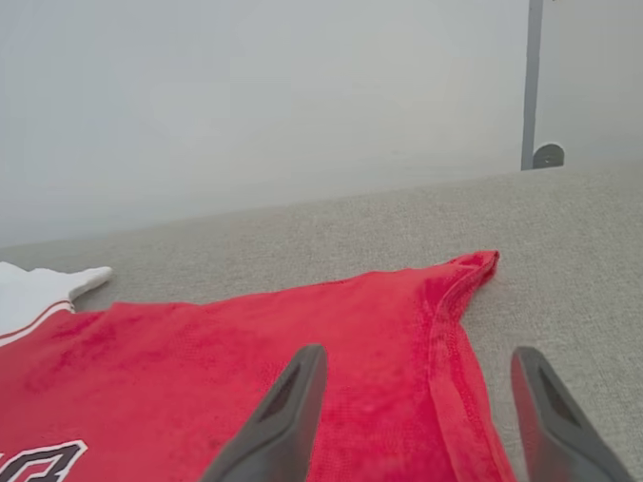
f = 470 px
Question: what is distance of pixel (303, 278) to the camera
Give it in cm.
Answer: 31.7 centimeters.

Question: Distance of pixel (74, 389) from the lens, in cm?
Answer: 28.0 centimeters.

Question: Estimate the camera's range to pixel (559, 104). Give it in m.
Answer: 0.547 meters.

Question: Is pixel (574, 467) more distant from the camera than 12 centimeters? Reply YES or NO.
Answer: NO.

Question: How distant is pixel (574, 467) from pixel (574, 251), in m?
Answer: 0.251 meters.

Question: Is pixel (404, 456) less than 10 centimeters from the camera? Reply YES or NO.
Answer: NO.

